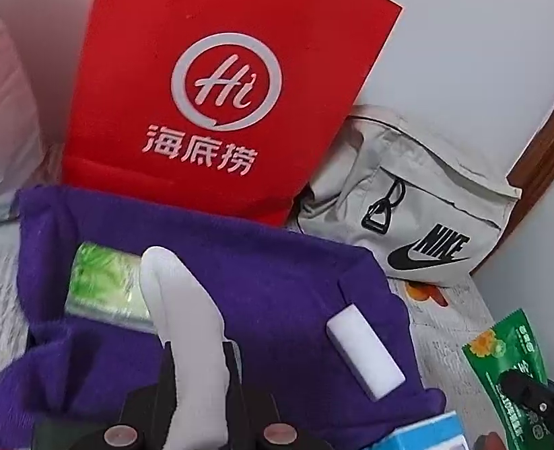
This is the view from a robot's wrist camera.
Pixel (403,191) is how far from the camera?
426 mm

So how far away from us is pixel (485,427) in this picture?
405 mm

Pixel (134,37) — depth?
264 mm

I wonder if pixel (447,333) is further away from the camera than pixel (344,364). (Y/N)
Y

Estimate the distance that separates pixel (485,427) and pixel (344,364).
222 mm

